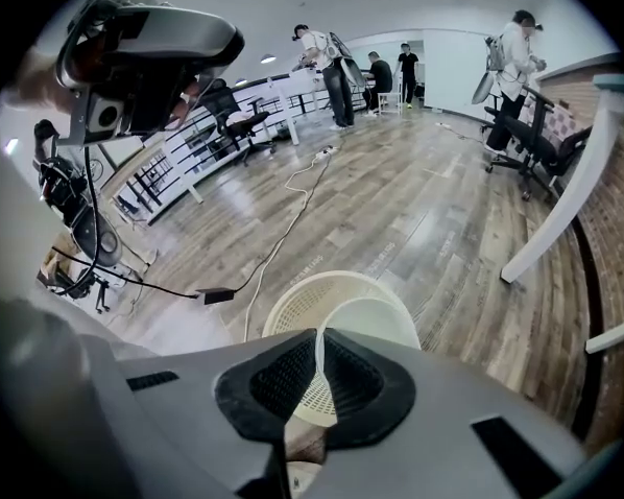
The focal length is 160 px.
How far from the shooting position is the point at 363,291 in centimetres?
30.9

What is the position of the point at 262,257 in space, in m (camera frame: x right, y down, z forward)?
(-0.243, 0.038, 0.752)

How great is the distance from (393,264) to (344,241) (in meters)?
0.23

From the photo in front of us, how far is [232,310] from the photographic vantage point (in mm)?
615

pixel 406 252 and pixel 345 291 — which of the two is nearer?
pixel 345 291

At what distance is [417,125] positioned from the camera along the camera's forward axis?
5.384 feet

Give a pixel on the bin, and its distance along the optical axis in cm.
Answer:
(286, 316), 33.5 cm

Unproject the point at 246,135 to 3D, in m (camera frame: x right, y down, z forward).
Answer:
(-0.817, -1.402, 1.617)

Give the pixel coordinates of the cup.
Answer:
(383, 324)

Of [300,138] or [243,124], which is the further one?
[300,138]

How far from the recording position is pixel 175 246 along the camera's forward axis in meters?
1.04

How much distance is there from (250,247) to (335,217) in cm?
47.5

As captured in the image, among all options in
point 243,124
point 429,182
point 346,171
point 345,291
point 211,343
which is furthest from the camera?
point 243,124

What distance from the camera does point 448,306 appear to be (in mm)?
407

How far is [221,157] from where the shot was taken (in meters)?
1.98

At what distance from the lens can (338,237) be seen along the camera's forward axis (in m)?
0.71

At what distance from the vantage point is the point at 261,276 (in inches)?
27.07

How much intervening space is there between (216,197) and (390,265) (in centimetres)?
154.8

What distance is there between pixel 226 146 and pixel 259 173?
112.0 centimetres
